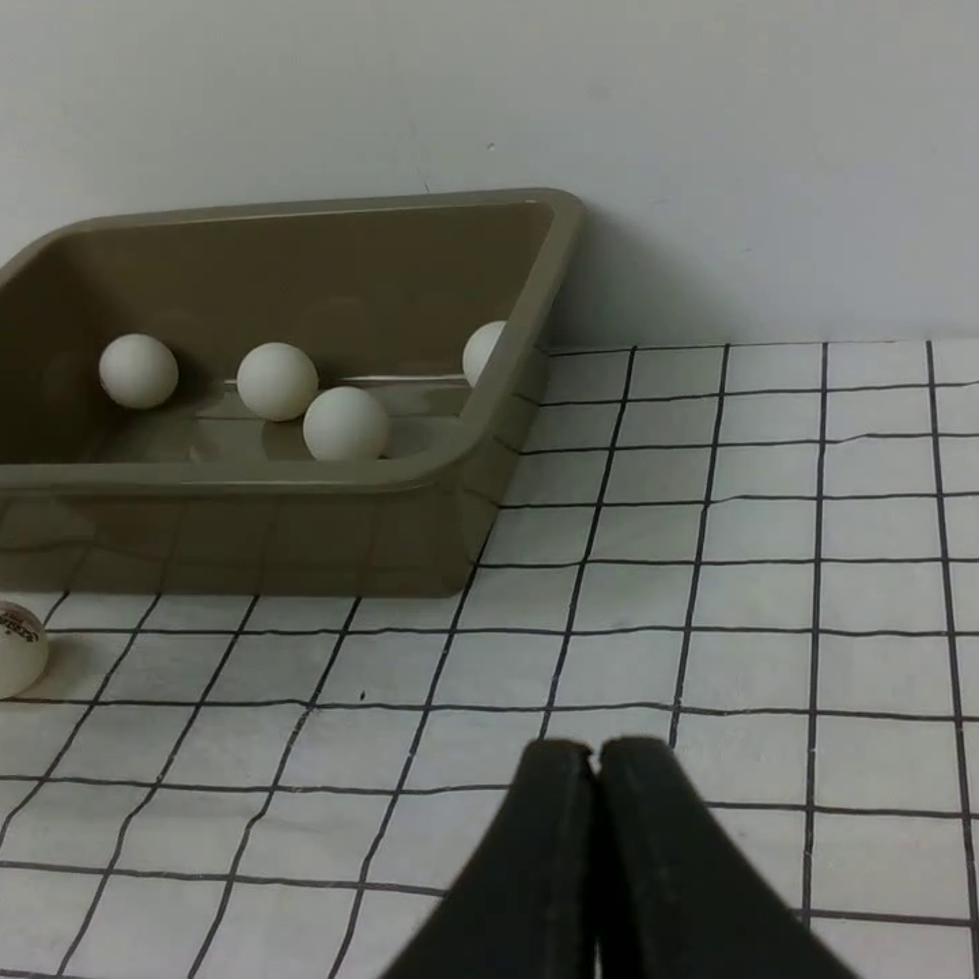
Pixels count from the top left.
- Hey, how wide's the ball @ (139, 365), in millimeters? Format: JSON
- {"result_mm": 39}
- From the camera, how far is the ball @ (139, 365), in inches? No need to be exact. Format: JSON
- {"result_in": 26}
